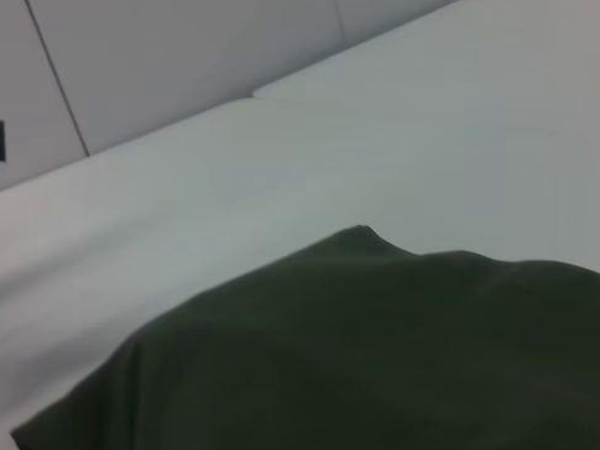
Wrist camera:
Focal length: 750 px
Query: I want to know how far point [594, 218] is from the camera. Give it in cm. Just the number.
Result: 43
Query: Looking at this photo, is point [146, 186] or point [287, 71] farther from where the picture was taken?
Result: point [287, 71]
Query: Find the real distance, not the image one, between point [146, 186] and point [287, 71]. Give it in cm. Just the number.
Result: 35
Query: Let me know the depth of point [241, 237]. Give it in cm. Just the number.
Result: 53
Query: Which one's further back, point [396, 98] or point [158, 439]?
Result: point [396, 98]
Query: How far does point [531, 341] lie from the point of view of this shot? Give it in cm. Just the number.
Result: 33
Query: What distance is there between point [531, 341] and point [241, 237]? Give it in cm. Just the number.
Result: 25
